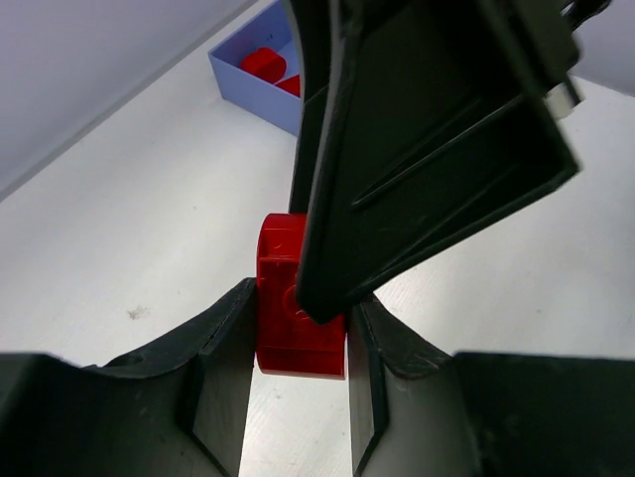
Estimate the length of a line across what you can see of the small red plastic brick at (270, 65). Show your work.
Physical size: about 5.6 cm
Edge pixels: (248, 55), (283, 72)
Apparent size = sqrt((283 - 248)^2 + (72 - 55)^2) = 39 px
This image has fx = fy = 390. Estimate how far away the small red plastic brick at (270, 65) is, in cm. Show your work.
Depth = focal length * physical size / apparent size = 390 * 5.6 / 39 = 56.0 cm
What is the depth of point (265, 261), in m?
0.131
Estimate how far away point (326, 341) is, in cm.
13.1
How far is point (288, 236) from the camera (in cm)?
13.5
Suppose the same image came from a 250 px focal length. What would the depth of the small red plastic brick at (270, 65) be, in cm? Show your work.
Depth = focal length * physical size / apparent size = 250 * 5.6 / 39 = 35.9 cm
